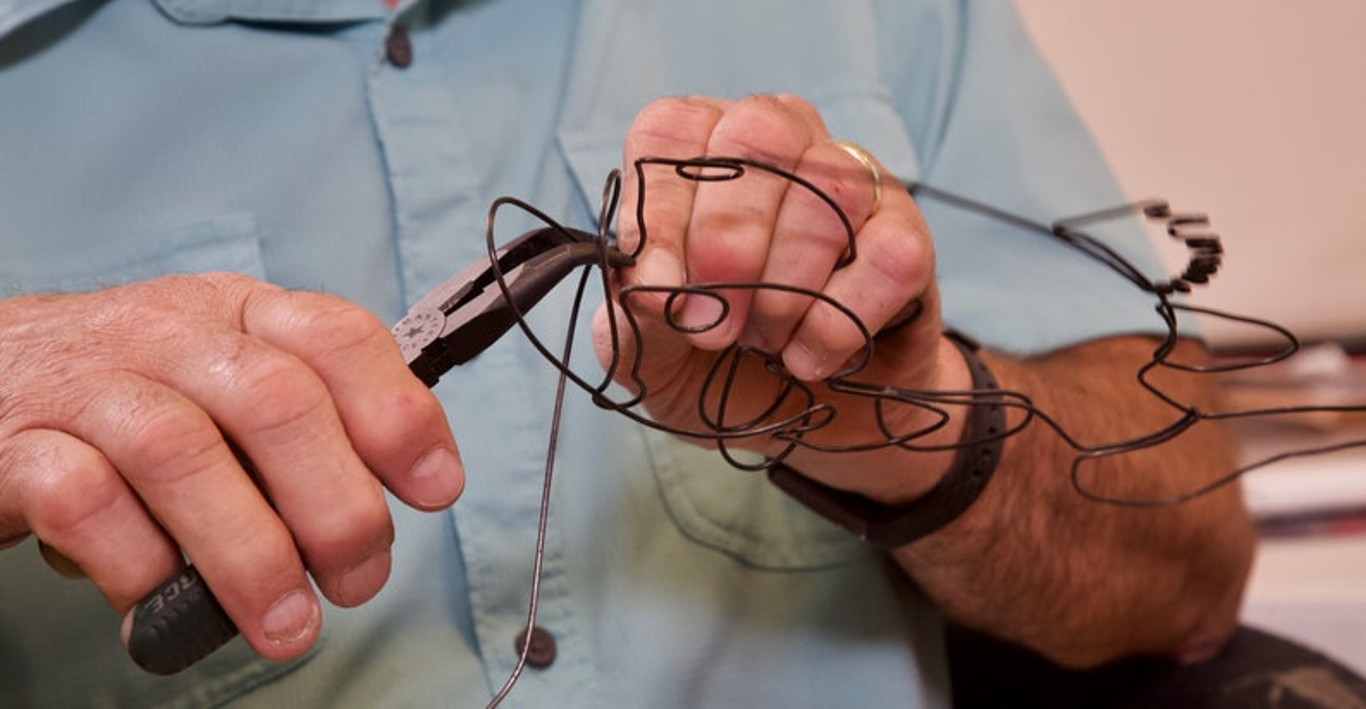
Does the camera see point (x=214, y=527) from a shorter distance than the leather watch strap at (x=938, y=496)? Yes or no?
yes
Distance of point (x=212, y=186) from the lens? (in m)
0.693 meters from the camera.
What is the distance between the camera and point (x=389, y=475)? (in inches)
Around 20.8 inches.
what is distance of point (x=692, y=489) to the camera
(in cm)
69.9 centimeters from the camera.
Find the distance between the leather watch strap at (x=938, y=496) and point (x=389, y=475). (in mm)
Just about 227 millimeters.
